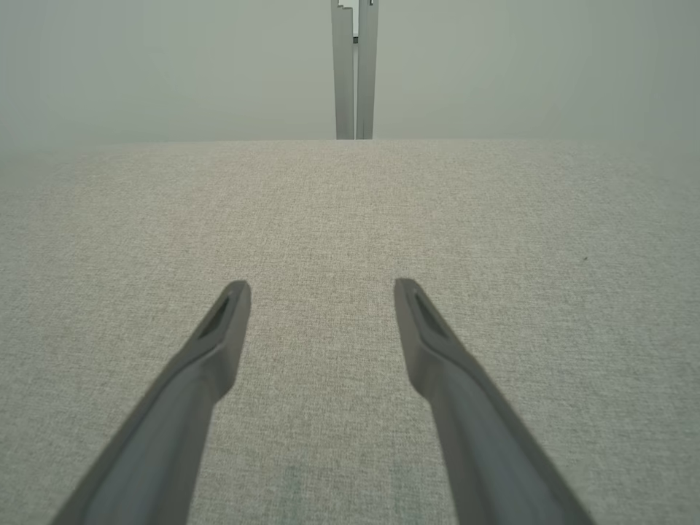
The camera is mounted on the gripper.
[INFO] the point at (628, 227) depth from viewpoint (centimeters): 30
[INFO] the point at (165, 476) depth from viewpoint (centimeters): 6
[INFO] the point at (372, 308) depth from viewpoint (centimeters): 23
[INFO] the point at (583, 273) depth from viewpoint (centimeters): 26
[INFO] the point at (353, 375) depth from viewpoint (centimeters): 20
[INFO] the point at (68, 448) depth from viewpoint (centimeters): 17
